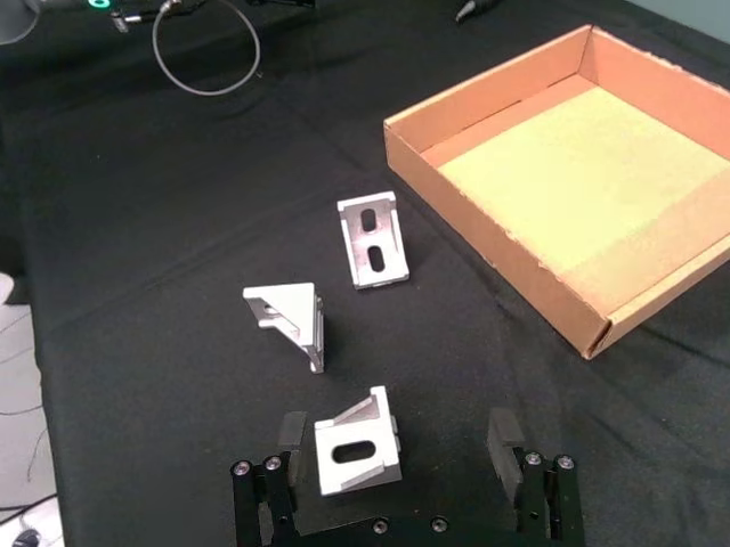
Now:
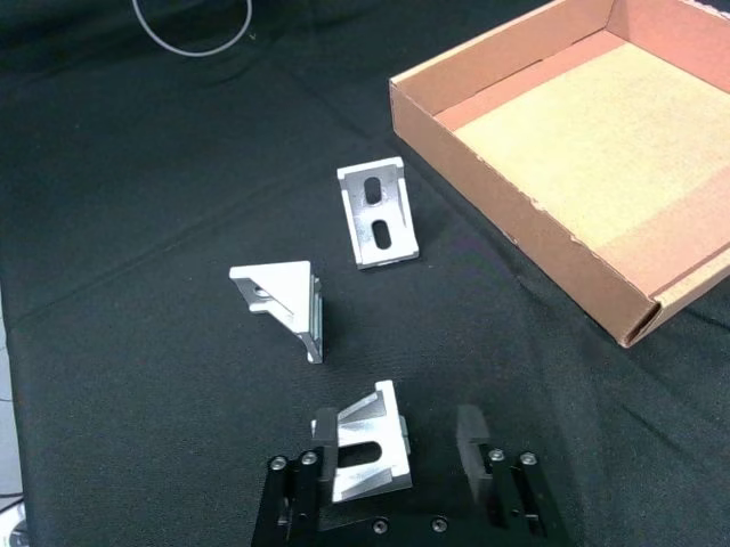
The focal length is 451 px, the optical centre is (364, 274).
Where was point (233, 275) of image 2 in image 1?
[246, 295]
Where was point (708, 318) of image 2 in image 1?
[660, 334]
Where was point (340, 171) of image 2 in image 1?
[340, 204]
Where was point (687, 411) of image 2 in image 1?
[638, 414]
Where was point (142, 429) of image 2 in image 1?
[163, 430]
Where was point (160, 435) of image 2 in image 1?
[180, 436]
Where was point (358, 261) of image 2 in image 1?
[355, 282]
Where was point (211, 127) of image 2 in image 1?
[222, 158]
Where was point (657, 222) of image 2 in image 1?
[618, 249]
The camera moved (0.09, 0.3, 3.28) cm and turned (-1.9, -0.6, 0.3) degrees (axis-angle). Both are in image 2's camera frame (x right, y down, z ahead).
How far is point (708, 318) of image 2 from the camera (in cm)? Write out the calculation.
Same point in image 1: (660, 334)
Lens distortion: small
Corrected for the turn = (660, 334) rotated by (1.9, 0.6, -0.3) degrees = (666, 318)
Shift in x = 666 - 708 = -42 px
Pixels from centre = 666 - 364 = 302 px
Depth = (focal length · move right - pixels from centre · move ahead) / shift = (451 · 0.09 - 302 · 3.28) / (-42) = (40.59 - 990.56) / (-42) = -949.97 / (-42) = 22.6 cm
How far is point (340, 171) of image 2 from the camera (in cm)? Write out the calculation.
Same point in image 1: (340, 204)
Lens distortion: small
Corrected for the turn = (340, 204) rotated by (1.9, 0.6, -0.3) degrees = (344, 189)
Shift in y = 189 - 171 = 18 px
Pixels from centre = 189 - 274 = -85 px
Depth = (focal length · move down - pixels from centre · move ahead) / shift = (451 · 0.3 - (-85) · 3.28) / 18 = (135.3 - (-278.8)) / 18 = 414.1 / 18 = 23.0 cm
